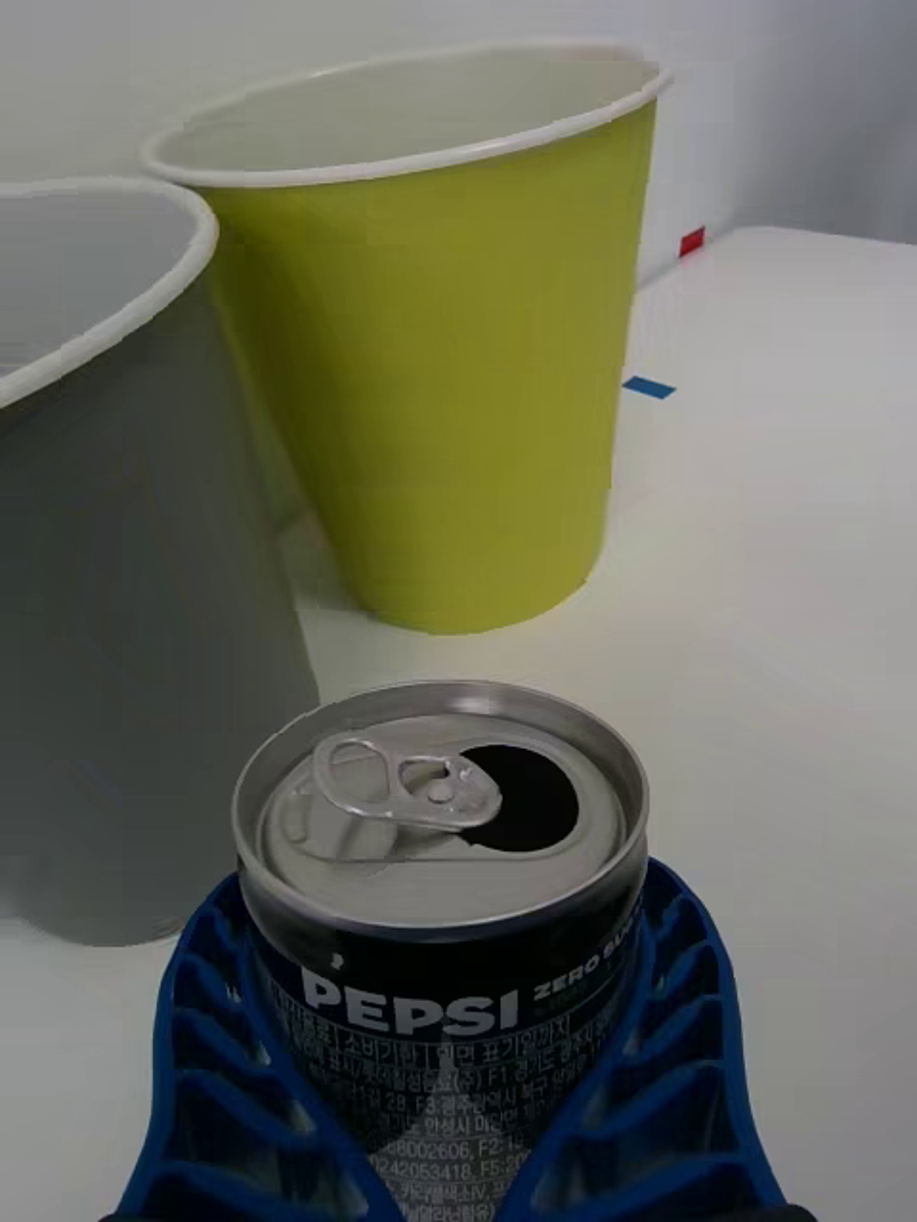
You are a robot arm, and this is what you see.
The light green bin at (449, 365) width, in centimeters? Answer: 17.6 centimeters
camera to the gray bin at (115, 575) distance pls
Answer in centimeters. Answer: 19.0 centimeters
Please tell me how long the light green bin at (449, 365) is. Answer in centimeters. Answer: 26.1 centimeters
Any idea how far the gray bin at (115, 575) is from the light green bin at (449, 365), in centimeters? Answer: 15.2 centimeters
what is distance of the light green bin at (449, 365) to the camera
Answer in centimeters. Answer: 28.4 centimeters
